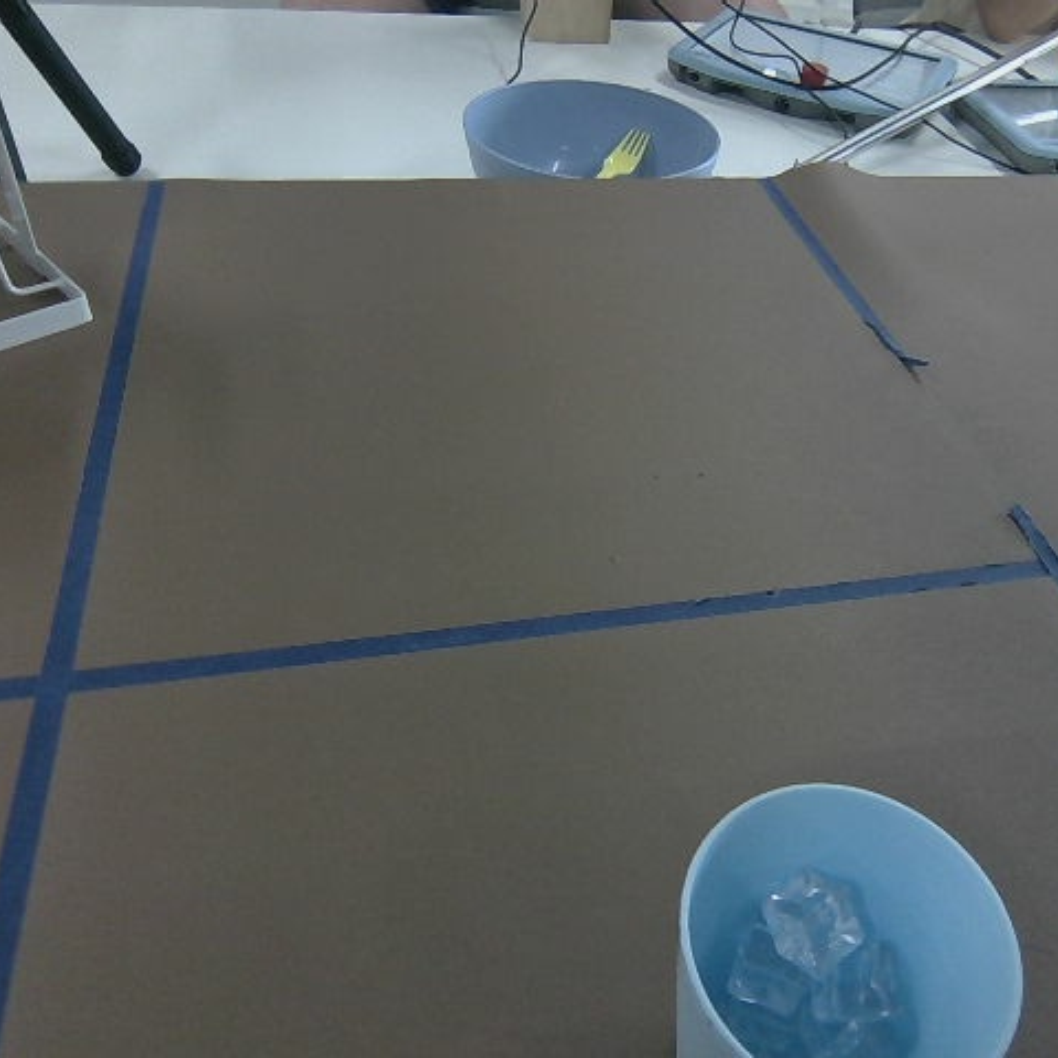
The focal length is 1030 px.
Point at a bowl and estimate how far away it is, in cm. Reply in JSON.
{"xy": [532, 131], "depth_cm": 82.5}
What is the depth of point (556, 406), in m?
0.502
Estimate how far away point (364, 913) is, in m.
0.305
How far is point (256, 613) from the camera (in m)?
0.385
